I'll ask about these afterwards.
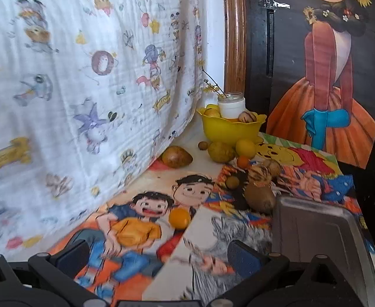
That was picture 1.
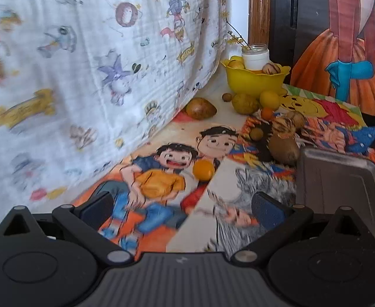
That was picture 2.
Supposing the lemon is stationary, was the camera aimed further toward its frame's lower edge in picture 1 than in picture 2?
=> no
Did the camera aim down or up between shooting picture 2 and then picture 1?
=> up
